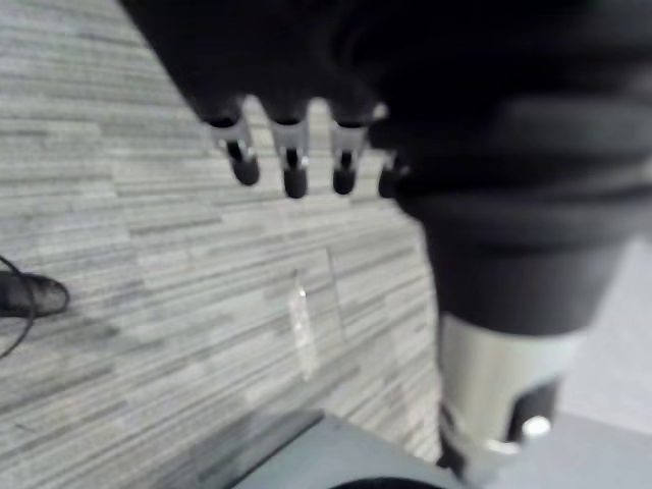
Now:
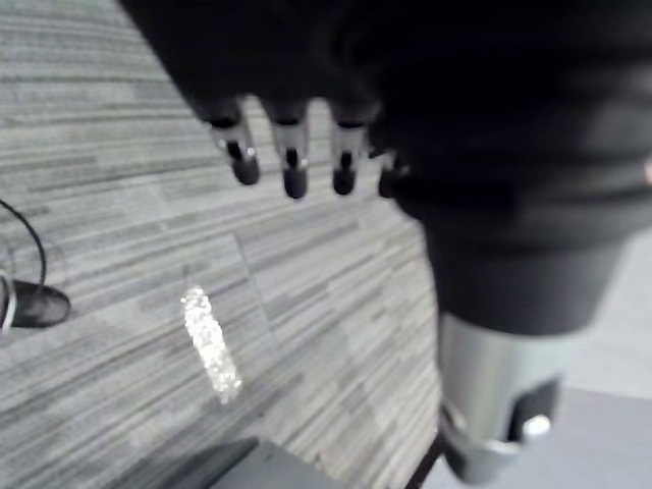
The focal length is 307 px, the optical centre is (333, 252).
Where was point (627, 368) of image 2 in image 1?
[634, 409]
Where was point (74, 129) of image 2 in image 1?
hidden
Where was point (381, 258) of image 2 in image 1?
[428, 279]
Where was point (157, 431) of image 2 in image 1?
[263, 391]
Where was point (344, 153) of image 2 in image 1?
on the gripper
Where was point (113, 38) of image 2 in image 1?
hidden
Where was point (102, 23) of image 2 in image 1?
hidden
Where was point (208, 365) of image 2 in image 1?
[300, 347]
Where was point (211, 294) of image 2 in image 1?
[307, 293]
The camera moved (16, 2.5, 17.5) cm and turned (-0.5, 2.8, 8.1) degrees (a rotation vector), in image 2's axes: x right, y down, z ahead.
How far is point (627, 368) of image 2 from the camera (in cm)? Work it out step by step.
In image 1: (634, 409)
Lens distortion: small
Without the rotation = (634, 409) rotated by (0.5, -2.8, -8.1) degrees = (622, 358)
Shift in y = 358 - 368 = -10 px
Pixels from centre = 358 - 252 = 106 px
Depth = (focal length · move down - pixels from centre · move ahead) / shift = (307 · 2.5 - 106 · 17.5) / (-10) = (767.5 - 1855) / (-10) = -1087.5 / (-10) = 108.8 cm
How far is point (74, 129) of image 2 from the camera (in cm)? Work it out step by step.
In image 1: hidden, so can't triangulate
Estimated depth ≈ 51.4 cm
